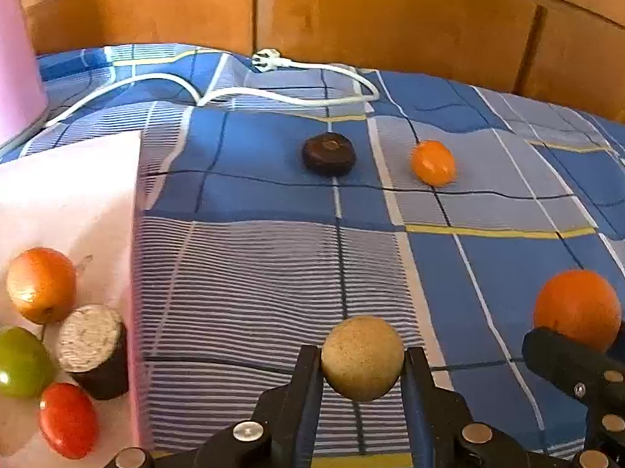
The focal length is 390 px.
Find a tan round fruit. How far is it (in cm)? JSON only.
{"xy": [364, 352], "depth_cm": 10.8}
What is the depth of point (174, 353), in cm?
16.3
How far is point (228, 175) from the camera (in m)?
0.275
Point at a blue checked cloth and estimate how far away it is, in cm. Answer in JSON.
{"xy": [259, 252], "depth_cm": 22.5}
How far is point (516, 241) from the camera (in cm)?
26.4
